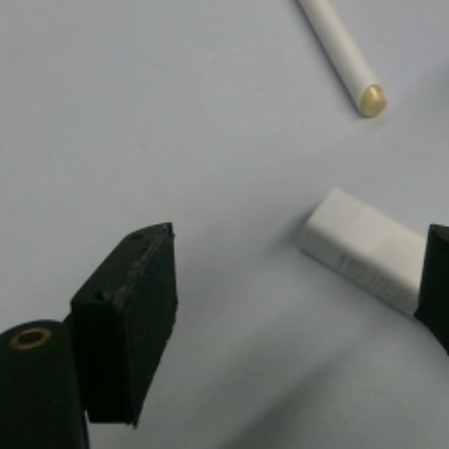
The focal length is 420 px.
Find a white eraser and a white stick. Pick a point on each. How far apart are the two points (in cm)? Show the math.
White eraser: at (353, 239), depth: about 13.3 cm
White stick: at (343, 55), depth: about 18.6 cm
Gap across the image: about 8.0 cm
Depth gap = 18.6 - 13.3 = 5.3 cm
Straight-line distance = sqrt(gap across the image^2 + depth gap^2) = sqrt(8.0^2 + 5.3^2) = 9.6 cm
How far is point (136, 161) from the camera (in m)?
0.164
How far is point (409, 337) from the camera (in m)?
0.141
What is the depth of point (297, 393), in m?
0.131
